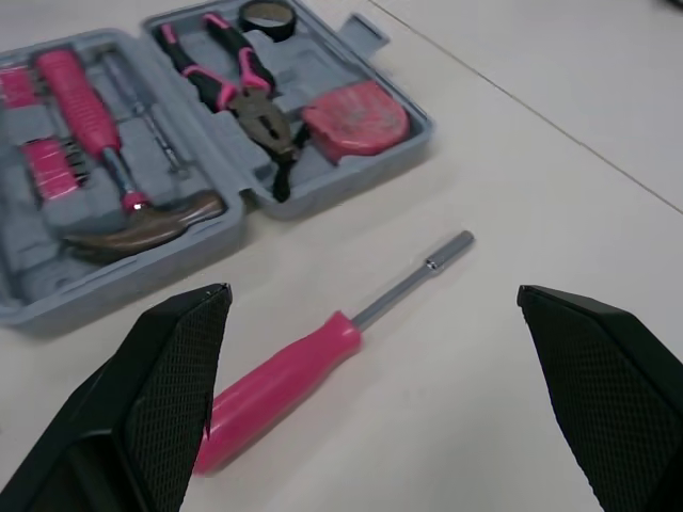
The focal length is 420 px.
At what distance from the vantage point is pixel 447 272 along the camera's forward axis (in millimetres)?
223

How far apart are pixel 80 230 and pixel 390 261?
0.160 metres

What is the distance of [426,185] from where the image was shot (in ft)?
0.842

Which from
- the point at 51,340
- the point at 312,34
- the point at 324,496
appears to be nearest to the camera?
the point at 324,496

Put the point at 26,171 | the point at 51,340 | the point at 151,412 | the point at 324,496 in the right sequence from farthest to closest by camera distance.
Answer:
the point at 26,171
the point at 51,340
the point at 324,496
the point at 151,412

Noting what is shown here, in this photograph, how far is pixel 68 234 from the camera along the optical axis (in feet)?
0.692

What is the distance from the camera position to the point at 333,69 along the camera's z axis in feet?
0.975

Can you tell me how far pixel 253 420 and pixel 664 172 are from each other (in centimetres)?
30.0

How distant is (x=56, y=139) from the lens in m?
0.239

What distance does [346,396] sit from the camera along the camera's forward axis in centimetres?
18.6

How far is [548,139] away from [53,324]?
0.309 metres

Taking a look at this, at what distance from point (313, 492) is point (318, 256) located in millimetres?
111

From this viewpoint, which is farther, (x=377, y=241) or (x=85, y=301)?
(x=377, y=241)

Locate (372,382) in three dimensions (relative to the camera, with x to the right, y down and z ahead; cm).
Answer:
(1.4, 5.7, 19.0)

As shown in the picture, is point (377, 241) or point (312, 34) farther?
point (312, 34)

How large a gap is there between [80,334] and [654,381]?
0.710ft

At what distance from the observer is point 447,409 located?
0.184 metres

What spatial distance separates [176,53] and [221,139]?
8.8 cm

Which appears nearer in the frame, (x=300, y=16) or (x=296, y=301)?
(x=296, y=301)

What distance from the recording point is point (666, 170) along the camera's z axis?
28.0cm

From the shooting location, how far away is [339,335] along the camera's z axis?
187 mm

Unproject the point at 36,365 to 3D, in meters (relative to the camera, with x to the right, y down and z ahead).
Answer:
(-0.137, 0.049, 0.186)

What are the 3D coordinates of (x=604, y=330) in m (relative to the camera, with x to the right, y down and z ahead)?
(0.045, 0.013, 0.072)
